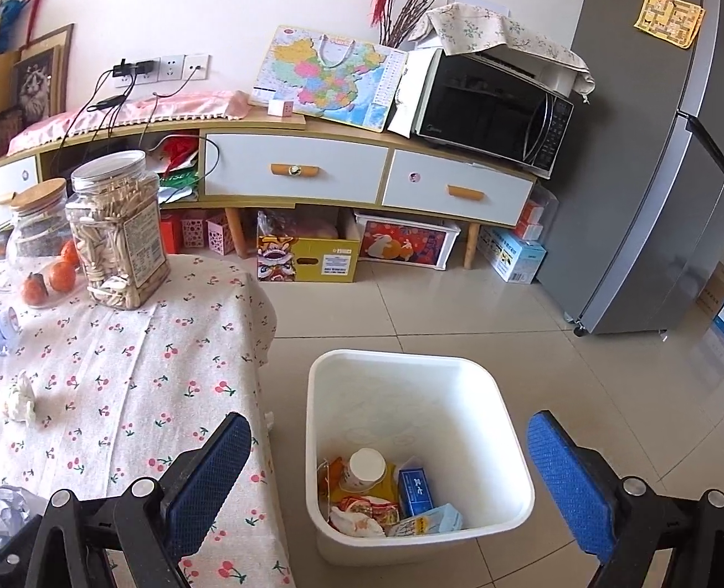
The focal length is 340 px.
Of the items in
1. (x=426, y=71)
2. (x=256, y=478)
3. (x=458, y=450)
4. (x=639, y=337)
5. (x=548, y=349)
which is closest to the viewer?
(x=256, y=478)

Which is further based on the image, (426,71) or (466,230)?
(466,230)

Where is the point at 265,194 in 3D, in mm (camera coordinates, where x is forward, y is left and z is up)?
(858, 259, 265)

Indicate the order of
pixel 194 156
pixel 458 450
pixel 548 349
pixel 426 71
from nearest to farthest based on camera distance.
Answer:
pixel 458 450
pixel 426 71
pixel 194 156
pixel 548 349

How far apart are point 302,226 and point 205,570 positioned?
94.6cm

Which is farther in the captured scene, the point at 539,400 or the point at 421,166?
the point at 421,166

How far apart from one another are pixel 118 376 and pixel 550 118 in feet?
3.552

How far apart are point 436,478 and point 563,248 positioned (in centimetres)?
94.7

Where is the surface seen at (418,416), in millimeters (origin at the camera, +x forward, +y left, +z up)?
(461, -79, -173)

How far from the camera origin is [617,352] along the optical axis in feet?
3.127

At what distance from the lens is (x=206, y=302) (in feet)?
1.139

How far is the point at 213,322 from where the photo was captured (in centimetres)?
32.8

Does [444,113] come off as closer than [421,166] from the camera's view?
Yes

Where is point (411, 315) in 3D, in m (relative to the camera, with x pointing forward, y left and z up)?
(0.921, -0.133, -0.059)

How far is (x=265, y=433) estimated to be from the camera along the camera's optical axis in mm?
259

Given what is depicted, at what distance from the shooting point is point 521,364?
83.2 centimetres

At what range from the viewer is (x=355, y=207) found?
3.383 feet

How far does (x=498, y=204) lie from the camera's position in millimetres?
1006

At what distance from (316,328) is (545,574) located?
0.733 meters

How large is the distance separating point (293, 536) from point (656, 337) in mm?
1600

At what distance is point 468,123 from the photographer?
0.789 meters

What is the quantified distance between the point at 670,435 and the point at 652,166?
0.825 meters

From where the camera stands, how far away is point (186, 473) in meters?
0.070
